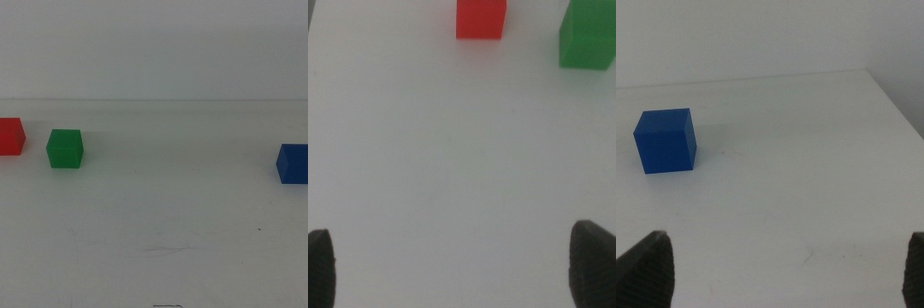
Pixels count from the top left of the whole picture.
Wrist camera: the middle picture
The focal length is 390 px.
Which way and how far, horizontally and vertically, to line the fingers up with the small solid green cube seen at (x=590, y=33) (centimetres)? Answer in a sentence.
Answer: The end effector points straight at the small solid green cube seen at (x=590, y=33) after shifting 13.7 centimeters to the right and 4.0 centimeters up.
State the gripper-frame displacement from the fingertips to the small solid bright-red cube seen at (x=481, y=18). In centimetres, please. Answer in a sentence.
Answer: Along the gripper's own axes, the small solid bright-red cube seen at (x=481, y=18) is offset from the fingertips by 3.7 centimeters to the right, 5.2 centimeters up and 33.2 centimeters forward.
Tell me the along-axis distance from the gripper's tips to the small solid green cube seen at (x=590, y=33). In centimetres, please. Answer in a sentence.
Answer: For the fingertips to be even with the small solid green cube seen at (x=590, y=33), the arm must advance 28.5 centimeters.
